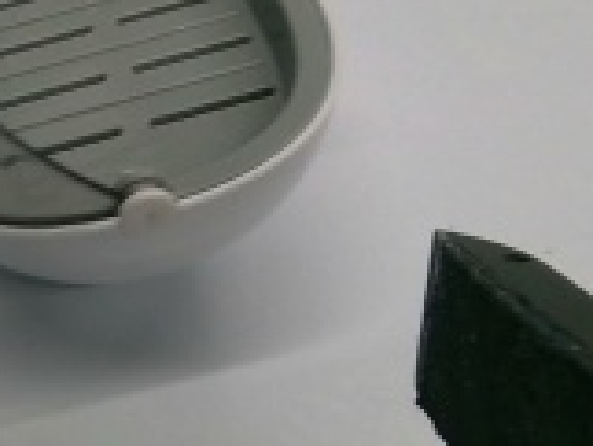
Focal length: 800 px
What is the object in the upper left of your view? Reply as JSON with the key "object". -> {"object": "rounded white and grey container with a slotted insert"}
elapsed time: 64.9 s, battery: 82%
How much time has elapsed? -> 64.9 seconds have elapsed.
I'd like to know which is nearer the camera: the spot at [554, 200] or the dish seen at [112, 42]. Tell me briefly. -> The nearer one is the dish seen at [112, 42].
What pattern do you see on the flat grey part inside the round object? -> It has rows of narrow, dark, parallel slots.
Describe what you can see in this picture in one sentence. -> A rounded white and grey container with a slotted insert and a thin wire handle sits on a pale surface, with a dark gripper finger at the lower right.
